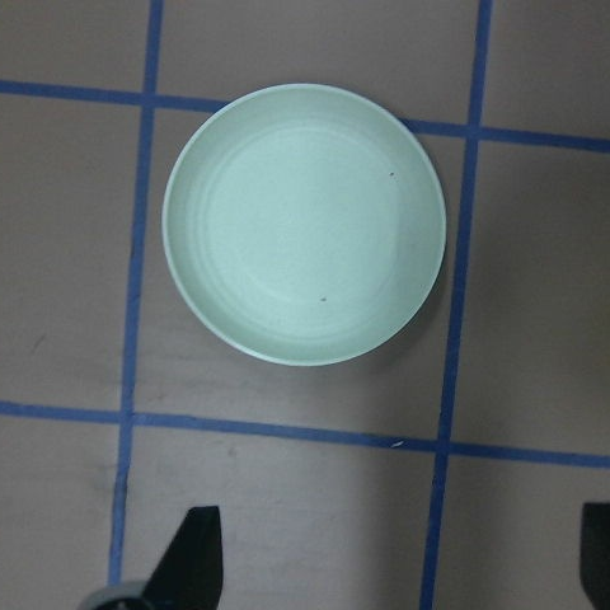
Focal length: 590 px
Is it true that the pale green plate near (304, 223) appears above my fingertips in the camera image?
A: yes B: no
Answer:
A
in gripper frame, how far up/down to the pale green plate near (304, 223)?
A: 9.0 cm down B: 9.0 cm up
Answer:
B
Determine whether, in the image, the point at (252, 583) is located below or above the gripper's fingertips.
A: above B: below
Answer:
B
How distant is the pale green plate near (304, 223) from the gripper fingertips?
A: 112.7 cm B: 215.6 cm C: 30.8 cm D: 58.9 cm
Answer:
C
